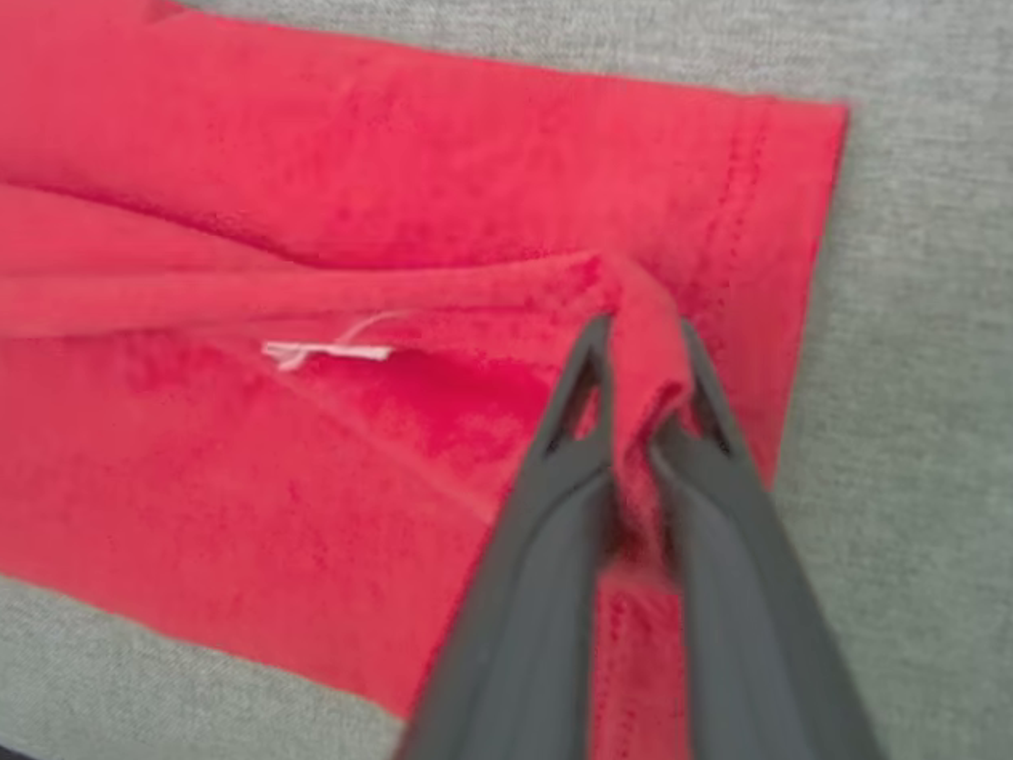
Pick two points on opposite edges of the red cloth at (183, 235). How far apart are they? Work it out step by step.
Actual span ≈ 13.4 cm
Opposite edges: (116, 612), (222, 18)
Span in pixels = √((222 - 116)² + (612 - 18)²) = 603 px
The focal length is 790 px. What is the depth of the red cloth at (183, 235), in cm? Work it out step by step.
Depth = focal length · actual span / span in pixels = 790 · 13.4 / 603 = 17.6 cm
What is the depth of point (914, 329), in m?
0.136
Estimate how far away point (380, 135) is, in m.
0.155
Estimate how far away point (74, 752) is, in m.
0.184
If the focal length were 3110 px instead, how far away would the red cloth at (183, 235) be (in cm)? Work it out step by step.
Depth = focal length · actual span / span in pixels = 3110 · 13.4 / 603 = 69.1 cm
